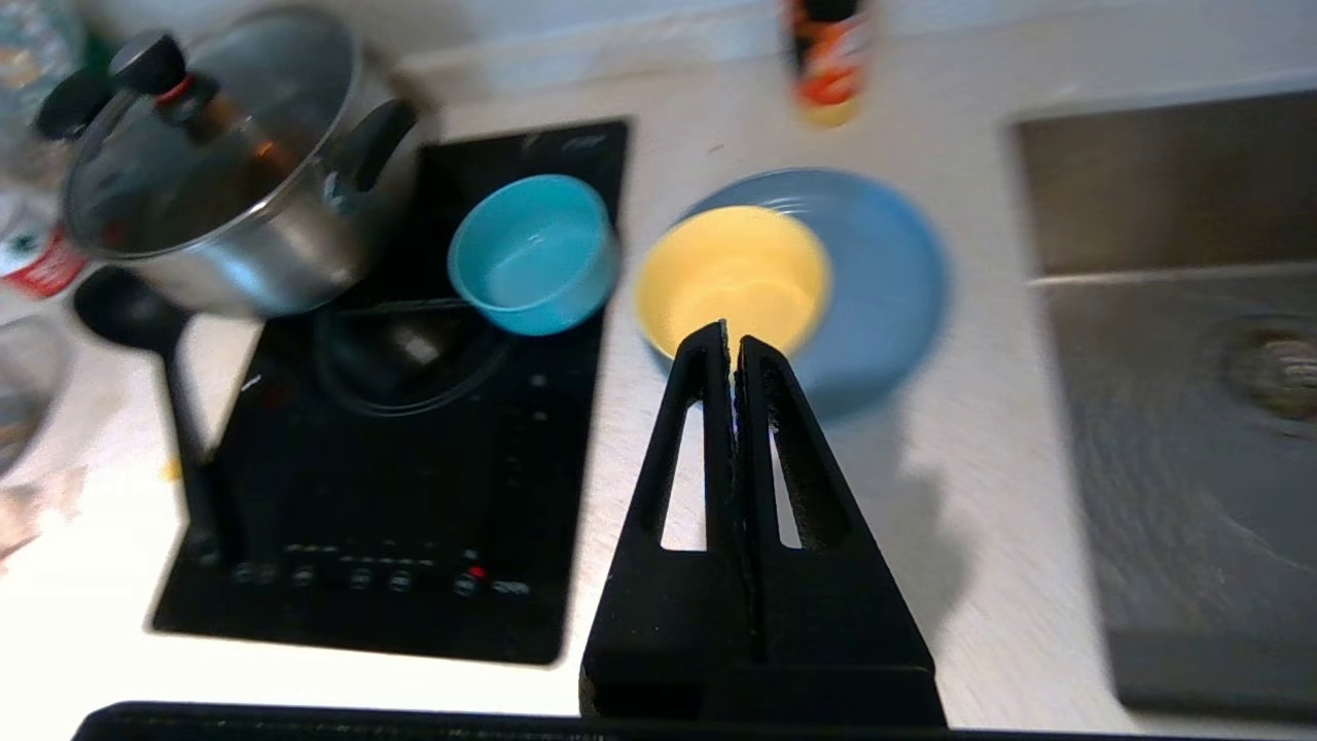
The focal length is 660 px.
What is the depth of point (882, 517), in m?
0.377
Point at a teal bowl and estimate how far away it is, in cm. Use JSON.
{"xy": [532, 253], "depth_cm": 49.5}
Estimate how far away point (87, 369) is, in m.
0.574
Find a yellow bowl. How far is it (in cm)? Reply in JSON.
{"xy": [738, 269], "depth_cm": 45.3}
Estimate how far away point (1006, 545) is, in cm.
35.7
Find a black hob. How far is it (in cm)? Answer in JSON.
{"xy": [395, 471], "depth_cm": 45.8}
